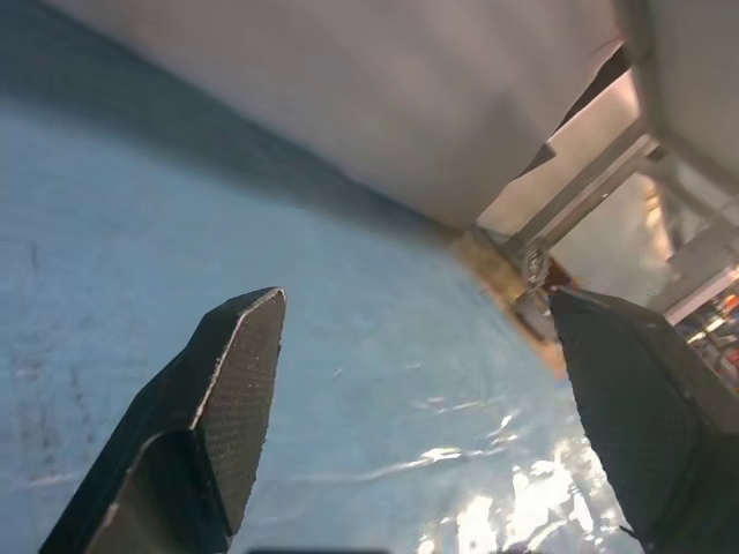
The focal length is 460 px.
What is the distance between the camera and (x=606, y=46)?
806 mm

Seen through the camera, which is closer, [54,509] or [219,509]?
[219,509]

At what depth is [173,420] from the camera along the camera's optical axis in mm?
60

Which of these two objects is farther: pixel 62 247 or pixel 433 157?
pixel 433 157

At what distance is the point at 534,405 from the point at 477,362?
77 millimetres

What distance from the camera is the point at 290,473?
0.197 metres

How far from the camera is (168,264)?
0.250 m

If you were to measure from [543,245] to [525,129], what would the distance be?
0.245 meters

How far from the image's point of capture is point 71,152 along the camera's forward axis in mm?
267

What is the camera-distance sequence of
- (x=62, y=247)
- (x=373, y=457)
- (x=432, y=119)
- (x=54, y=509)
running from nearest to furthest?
(x=54, y=509), (x=62, y=247), (x=373, y=457), (x=432, y=119)

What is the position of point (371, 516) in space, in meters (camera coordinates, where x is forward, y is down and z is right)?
(0.210, 0.112, 0.001)

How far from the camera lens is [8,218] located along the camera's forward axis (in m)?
0.201

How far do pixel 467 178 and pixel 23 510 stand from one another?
86.8 centimetres

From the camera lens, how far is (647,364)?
0.230ft

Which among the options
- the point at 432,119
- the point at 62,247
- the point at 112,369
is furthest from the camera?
the point at 432,119

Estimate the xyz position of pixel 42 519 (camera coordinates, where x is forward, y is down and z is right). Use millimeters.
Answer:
(130, 71, -95)

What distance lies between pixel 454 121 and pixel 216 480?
797 millimetres

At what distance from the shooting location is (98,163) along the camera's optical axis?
0.278 metres

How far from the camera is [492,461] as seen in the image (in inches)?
12.74

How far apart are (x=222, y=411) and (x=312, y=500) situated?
0.147 metres

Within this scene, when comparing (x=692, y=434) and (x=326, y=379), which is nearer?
(x=692, y=434)

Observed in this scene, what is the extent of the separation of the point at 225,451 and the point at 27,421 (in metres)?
0.120

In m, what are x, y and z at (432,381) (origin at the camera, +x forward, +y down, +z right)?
(0.352, 0.082, 0.049)
